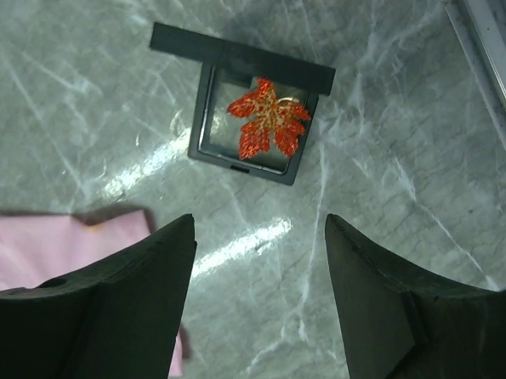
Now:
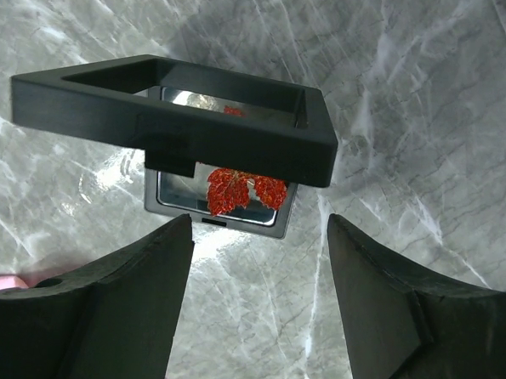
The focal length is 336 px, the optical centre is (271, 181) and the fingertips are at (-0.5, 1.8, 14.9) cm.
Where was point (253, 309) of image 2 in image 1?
[261, 254]
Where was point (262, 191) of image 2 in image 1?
[279, 141]
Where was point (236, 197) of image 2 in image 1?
[260, 144]
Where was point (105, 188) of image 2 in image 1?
[157, 140]
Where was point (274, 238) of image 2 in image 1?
[285, 185]
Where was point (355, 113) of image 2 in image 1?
[351, 89]
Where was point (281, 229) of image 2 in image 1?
[292, 177]
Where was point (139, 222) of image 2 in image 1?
[179, 170]
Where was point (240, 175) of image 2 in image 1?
[265, 127]
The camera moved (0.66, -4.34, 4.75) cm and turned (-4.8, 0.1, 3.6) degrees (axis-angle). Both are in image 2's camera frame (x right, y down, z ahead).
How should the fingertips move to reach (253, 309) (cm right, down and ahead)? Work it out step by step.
Same point in image 1: (261, 254)
Lens distortion: small
Corrected for the turn = (261, 254) rotated by (4.8, -0.1, -3.6) degrees = (264, 225)
Disparity in y = 225 − 309 = -84 px
Pixels from centre = 225 − 181 = 44 px
Depth = (focal length × move down − pixels from centre × move ahead) / disparity = (336 × (-4.34) − 44 × 4.75) / (-84) = (-1458.24 − 209) / (-84) = -1667.24 / (-84) = 19.8 cm
Right of the camera = (x − centre x) × depth / focal length = (253 − 271) × 19.8 / 336 = -1.1 cm
Down from the camera = (y − centre y) × depth / focal length = (309 − 181) × 19.8 / 336 = 7.5 cm
Offset = (right, down, depth) − fingertips = (-1.1, 7.5, 19.8) − (-0.5, 1.8, 14.9) = (-0.6, 5.7, 4.9) cm
Would closing now pinch that exact spot? no
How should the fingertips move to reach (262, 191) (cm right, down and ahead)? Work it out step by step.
Same point in image 1: (279, 141)
Lens distortion: small
Corrected for the turn = (279, 141) rotated by (4.8, -0.1, -3.6) degrees = (275, 112)
Disparity in y = 112 − 191 = -79 px
Pixels from centre = 112 − 181 = -69 px
Depth = (focal length × move down − pixels from centre × move ahead) / disparity = (336 × (-4.34) − (-69) × 4.75) / (-79) = (-1458.24 − (-327.75)) / (-79) = -1130.49 / (-79) = 14.3 cm
Right of the camera = (x − centre x) × depth / focal length = (262 − 271) × 14.3 / 336 = -0.4 cm
Down from the camera = (y − centre y) × depth / focal length = (191 − 181) × 14.3 / 336 = 0.4 cm
Offset = (right, down, depth) − fingertips = (-0.4, 0.4, 14.3) − (-0.5, 1.8, 14.9) = (0.1, -1.4, -0.6) cm
Would closing now pinch that exact spot? maybe
